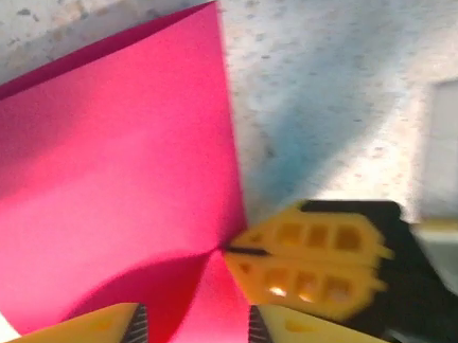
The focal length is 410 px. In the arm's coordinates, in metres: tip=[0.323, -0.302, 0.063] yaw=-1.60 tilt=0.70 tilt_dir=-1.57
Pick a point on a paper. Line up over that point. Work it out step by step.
Paper: at (87, 162)
Going straight down, the gripper lands at: (91, 225)
Offset right in the picture ≈ 0.001 m
Offset up in the picture ≈ 0.022 m
Picture right, in the arm's axes = (cos(yaw), sin(yaw)) = (cos(-1.60), sin(-1.60)) = (-0.029, -1.000)
Picture up, in the arm's axes = (-sin(yaw), cos(yaw)) = (1.000, -0.029)
Move = offset right * picture right + offset up * picture up = 0.001 * (-0.029, -1.000) + 0.022 * (1.000, -0.029) = (0.022, -0.002) m
New position = tip + move = (0.323, -0.302) + (0.022, -0.002) = (0.345, -0.304) m
Length of the move = sqrt(0.022^2 + (-0.002)^2) = 0.022 m
Lined up before moving (within 0.02 m)? 0.022 >= 0.02, so no
